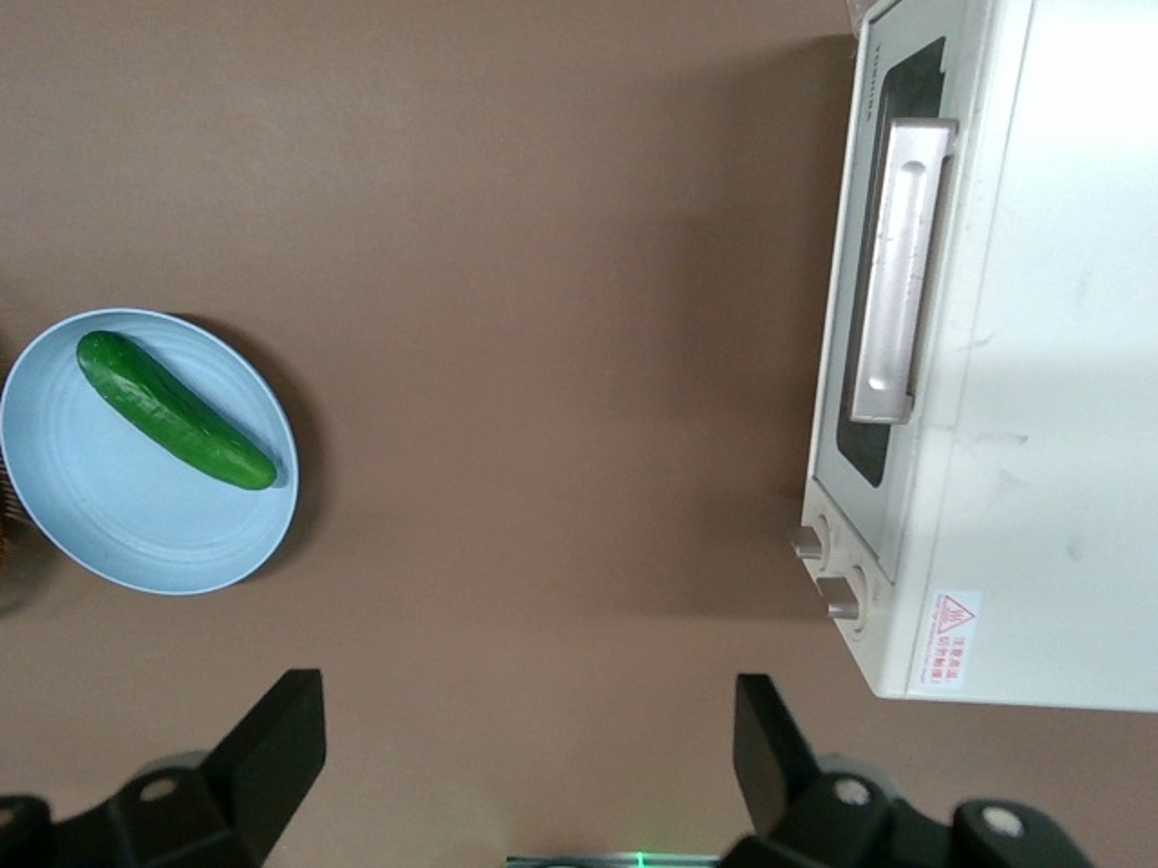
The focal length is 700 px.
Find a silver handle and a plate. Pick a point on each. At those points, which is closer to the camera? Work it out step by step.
Silver handle: at (918, 143), depth ≈ 29.6 cm
Plate: at (138, 516), depth ≈ 56.2 cm
Depths: 29.6 < 56.2
Closer: silver handle
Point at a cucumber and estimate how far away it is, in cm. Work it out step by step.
Position in the image: (122, 371)
Edges: (81, 338), (256, 489)
Span in the image = √((256 − 81)² + (489 − 338)²) = 231 px
True span ≈ 16.3 cm
Distance = focal length × true span / span in the image = 700 × 16.3 / 231 = 49.4 cm
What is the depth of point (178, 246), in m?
0.507
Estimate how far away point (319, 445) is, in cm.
54.5
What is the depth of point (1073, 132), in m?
0.276
